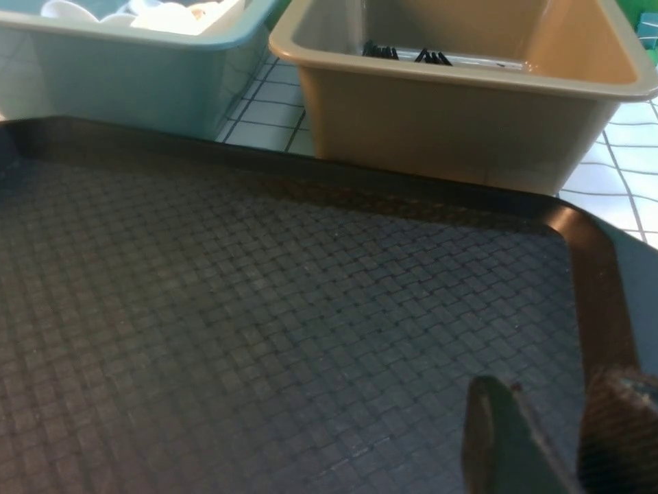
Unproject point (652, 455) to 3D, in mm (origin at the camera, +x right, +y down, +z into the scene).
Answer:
(46, 30, 88)

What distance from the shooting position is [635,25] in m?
0.57

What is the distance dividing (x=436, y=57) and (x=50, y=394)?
47.0 cm

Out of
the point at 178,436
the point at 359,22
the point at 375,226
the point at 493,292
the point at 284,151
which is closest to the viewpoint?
the point at 178,436

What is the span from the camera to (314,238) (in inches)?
14.46

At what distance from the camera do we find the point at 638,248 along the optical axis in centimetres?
32.1

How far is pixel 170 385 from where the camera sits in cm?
27.9

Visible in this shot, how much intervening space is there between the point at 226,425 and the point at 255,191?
18.1cm

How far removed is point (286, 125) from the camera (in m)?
0.49

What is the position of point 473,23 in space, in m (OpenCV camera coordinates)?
(0.136, -0.211, 0.594)

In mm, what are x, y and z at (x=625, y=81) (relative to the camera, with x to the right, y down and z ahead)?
(173, -96, 369)

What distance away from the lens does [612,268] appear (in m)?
0.31

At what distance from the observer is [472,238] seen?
14.64 inches

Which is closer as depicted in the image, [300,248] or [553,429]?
[553,429]

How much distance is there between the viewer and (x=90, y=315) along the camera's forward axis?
1.022 ft

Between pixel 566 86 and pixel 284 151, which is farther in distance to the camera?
pixel 284 151

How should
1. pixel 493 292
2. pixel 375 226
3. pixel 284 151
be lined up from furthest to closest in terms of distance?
pixel 284 151 > pixel 375 226 > pixel 493 292

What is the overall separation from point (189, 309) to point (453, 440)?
14.5 centimetres

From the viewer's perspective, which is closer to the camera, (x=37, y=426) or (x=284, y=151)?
(x=37, y=426)

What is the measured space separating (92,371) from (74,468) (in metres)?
0.05

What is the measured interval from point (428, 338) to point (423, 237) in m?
0.08

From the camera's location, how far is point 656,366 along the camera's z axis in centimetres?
25.8

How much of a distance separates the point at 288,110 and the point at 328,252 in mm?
194
